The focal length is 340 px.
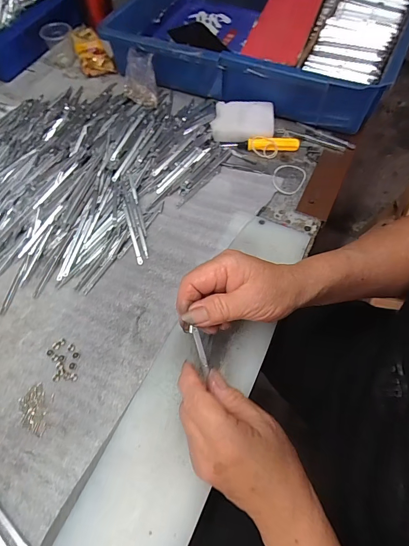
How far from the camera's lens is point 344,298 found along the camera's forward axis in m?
0.322

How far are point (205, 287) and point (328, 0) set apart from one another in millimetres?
559

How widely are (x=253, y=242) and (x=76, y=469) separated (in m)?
0.284

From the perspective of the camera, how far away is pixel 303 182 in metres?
0.440

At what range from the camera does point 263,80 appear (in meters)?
0.459

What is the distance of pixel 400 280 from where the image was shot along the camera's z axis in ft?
1.034

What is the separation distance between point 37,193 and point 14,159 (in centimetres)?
7.1

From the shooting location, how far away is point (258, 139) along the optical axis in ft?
1.507

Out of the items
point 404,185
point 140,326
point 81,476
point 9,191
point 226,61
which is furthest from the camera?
point 404,185

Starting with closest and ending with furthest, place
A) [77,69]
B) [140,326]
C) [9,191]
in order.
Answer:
[140,326] < [9,191] < [77,69]

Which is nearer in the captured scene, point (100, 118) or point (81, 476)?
point (81, 476)

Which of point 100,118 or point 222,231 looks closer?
point 222,231

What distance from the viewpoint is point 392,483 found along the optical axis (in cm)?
23.9

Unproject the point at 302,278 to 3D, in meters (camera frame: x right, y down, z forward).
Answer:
(0.078, 0.005, 0.280)

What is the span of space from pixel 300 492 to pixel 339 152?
1.334ft

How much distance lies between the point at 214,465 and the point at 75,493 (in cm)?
14.1

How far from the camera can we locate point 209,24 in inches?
24.68

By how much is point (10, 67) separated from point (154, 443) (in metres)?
0.631

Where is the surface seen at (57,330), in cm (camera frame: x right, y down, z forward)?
(-15.6, 6.1, 34.6)

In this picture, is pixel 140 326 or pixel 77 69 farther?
pixel 77 69

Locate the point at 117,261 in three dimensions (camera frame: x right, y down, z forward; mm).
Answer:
(-102, -12, 384)

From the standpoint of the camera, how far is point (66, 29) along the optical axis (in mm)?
548

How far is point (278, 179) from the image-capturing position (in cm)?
44.1
